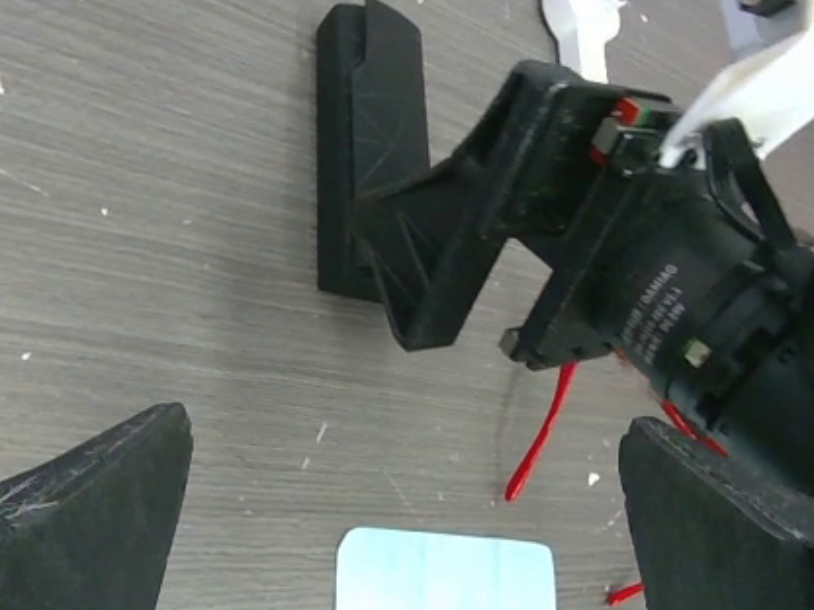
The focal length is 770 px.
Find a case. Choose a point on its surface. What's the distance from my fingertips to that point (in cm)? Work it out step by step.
Where the fingertips would meet: at (402, 427), depth: about 14.9 cm
Case: at (366, 141), depth: about 37.9 cm
Ahead = object depth - fingertip depth = 37.9 - 14.9 = 23.0 cm
Right of the fingertips: about -2.1 cm
Down from the fingertips: about -11.6 cm
Distance = sqrt(ahead^2 + right^2 + down^2) = sqrt(23.0^2 + (-2.1)^2 + (-11.6)^2) = 25.8 cm
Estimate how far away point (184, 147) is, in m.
0.360
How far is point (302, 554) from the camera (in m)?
0.339
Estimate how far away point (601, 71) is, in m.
0.551
